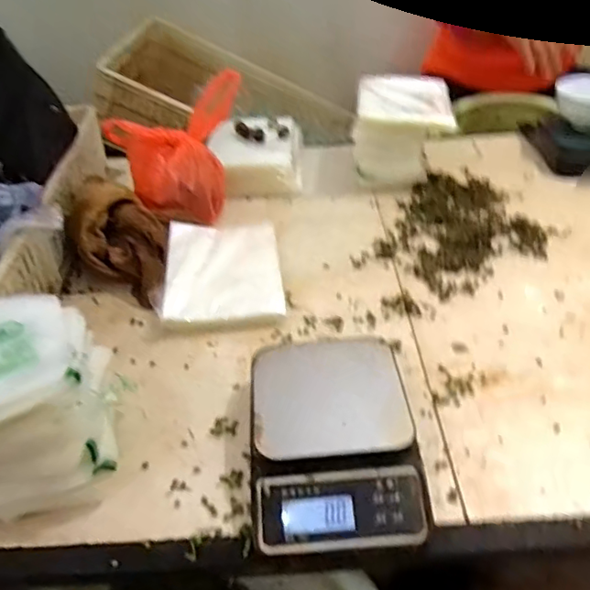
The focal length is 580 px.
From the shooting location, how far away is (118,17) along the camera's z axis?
1.508 metres

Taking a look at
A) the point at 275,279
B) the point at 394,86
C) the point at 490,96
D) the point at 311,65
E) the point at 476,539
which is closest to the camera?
the point at 476,539

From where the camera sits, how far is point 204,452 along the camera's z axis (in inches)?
22.94

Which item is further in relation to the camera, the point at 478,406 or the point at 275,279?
the point at 275,279

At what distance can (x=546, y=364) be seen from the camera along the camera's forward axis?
65.1 cm

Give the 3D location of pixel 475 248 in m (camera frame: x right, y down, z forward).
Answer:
(0.252, -0.064, 0.814)

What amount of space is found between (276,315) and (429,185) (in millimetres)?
398

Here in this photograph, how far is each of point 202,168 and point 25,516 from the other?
550 mm

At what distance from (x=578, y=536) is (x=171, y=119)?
1.073m

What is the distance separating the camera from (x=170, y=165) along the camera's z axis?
886mm

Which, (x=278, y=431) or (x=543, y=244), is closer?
(x=278, y=431)

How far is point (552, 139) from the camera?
1012 mm

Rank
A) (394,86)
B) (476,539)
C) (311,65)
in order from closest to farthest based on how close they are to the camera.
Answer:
(476,539) → (394,86) → (311,65)

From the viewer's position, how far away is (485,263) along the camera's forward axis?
0.792 meters

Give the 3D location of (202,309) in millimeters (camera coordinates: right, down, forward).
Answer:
(-113, 17, 713)

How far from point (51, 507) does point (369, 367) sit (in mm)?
321

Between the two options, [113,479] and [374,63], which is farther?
[374,63]

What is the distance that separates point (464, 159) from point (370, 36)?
101.6 cm

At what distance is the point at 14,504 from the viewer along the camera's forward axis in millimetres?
513

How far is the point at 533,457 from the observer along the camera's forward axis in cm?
55.3

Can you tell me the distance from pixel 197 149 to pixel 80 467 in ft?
1.769

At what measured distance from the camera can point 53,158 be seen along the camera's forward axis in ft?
2.645

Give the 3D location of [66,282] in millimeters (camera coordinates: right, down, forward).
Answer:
(-322, -17, 824)
